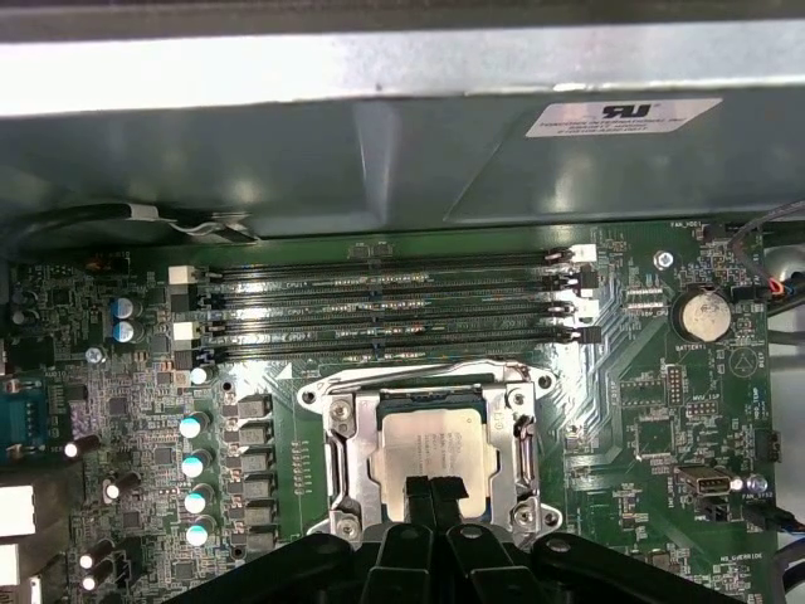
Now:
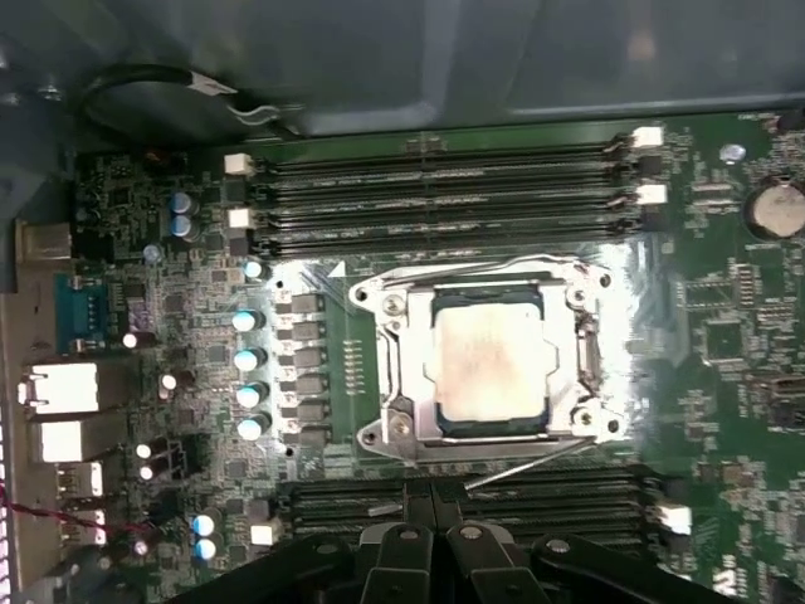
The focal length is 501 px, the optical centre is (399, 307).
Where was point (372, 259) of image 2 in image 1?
[319, 362]
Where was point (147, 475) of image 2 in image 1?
[90, 585]
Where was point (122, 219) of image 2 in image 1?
[62, 319]
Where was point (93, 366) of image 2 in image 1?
[30, 489]
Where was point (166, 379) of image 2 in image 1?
[109, 487]
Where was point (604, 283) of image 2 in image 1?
[543, 385]
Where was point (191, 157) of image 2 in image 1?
[134, 259]
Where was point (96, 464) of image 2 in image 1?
[35, 579]
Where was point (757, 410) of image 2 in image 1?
[684, 501]
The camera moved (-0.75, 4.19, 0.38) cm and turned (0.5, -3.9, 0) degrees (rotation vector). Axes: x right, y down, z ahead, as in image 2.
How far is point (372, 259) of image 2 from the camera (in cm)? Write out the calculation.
Same point in image 1: (319, 362)
Lens distortion: small
Without the rotation = (319, 362) rotated by (-0.5, 3.9, 0) degrees = (354, 366)
Parallax in y = 366 - 259 = 107 px
Pixels from centre = 366 - 307 = 59 px
Depth = (focal length * move down - pixels from centre * move ahead) / parallax = (501 * 4.19 - 59 * 0.38) / 107 = (2099.19 - 22.42) / 107 = 2076.77 / 107 = 19.4 cm
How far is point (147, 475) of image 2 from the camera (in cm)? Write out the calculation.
Same point in image 1: (90, 585)
Lens distortion: small
Without the rotation = (90, 585) rotated by (-0.5, 3.9, 0) degrees = (134, 580)
Parallax in y = 580 - 475 = 105 px
Pixels from centre = 580 - 307 = 273 px
Depth = (focal length * move down - pixels from centre * move ahead) / parallax = (501 * 4.19 - 273 * 0.38) / 105 = (2099.19 - 103.74) / 105 = 1995.45 / 105 = 19.0 cm
